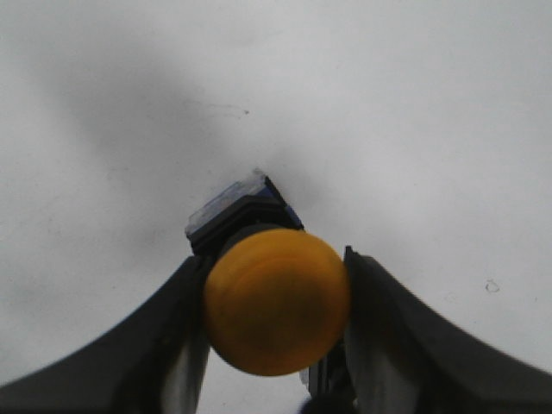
The yellow button at column 277, row 293 has a width of 1.5 inches.
From the lens, the yellow button at column 277, row 293 is about 4.0 inches away.
